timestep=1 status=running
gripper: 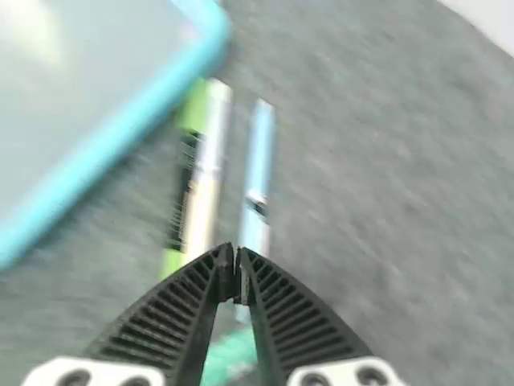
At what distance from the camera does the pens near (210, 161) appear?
about 22.9 cm
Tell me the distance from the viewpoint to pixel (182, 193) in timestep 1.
about 22.2 cm
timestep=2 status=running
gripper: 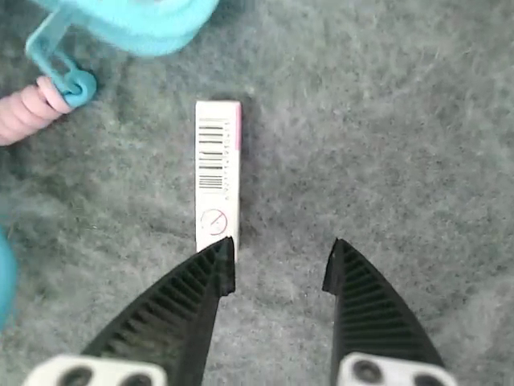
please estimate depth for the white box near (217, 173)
about 13.8 cm
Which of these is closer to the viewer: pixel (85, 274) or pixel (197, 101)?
pixel (197, 101)
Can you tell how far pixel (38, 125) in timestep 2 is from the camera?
about 14.4 cm
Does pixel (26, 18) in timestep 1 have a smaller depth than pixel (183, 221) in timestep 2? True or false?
false
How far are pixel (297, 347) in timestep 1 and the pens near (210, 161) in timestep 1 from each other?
about 15.8 cm
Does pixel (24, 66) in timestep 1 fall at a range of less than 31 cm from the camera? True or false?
true
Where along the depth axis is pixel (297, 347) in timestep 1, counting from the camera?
about 8.5 cm
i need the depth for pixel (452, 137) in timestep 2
about 14.8 cm
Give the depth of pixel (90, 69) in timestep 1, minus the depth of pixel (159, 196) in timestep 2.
7.7 cm
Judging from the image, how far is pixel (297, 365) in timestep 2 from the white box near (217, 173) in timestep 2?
about 9.3 cm
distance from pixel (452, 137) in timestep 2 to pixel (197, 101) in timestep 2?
about 10.3 cm
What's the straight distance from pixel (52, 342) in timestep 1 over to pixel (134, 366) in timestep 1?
about 14.0 cm
